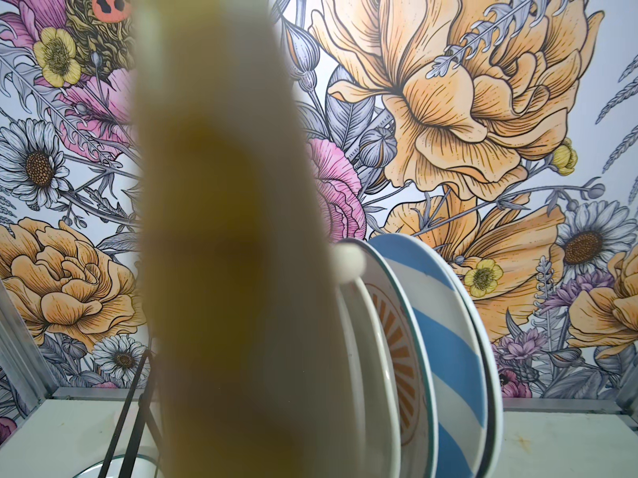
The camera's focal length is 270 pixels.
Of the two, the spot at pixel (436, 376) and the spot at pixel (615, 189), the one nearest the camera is the spot at pixel (436, 376).
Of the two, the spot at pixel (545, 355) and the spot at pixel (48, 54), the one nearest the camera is the spot at pixel (48, 54).
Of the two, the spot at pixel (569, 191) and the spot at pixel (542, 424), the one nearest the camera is the spot at pixel (569, 191).
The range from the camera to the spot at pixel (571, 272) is forty-seven centimetres.
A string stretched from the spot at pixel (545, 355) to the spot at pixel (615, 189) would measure twenty-nine centimetres.
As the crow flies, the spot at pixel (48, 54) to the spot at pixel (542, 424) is ninety-four centimetres.
